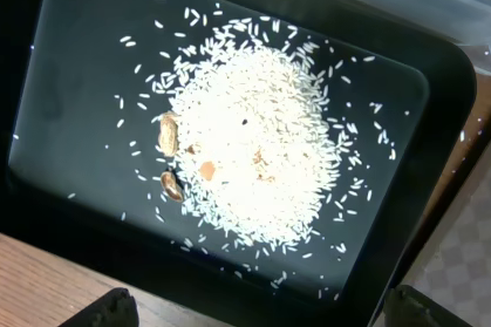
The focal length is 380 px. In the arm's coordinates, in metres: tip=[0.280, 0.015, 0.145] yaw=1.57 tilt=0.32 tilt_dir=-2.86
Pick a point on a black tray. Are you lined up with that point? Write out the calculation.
Black tray: pixel (8, 183)
Going straight down, the gripper lands at: (277, 189)
Error right in the picture ≈ -0.190 m
Error up in the picture ≈ -0.002 m
Picture right, in the arm's axes = (cos(yaw), sin(yaw)) = (cos(1.57), sin(1.57)) = (0.001, 1.000)
Picture up, in the arm's axes = (-sin(yaw), cos(yaw)) = (-1.000, 0.001)
Move = error right * picture right + error up * picture up = -0.190 * (0.001, 1.000) + (-0.002) * (-1.000, 0.001) = (0.002, -0.190) m
Goal = tip + move = (0.280, 0.015) + (0.002, -0.190) = (0.282, -0.175) m
Distance to move = sqrt(0.002^2 + (-0.190)^2) = 0.190 m
Lined up (within 0.02 m)? 0.190 >= 0.02, so no
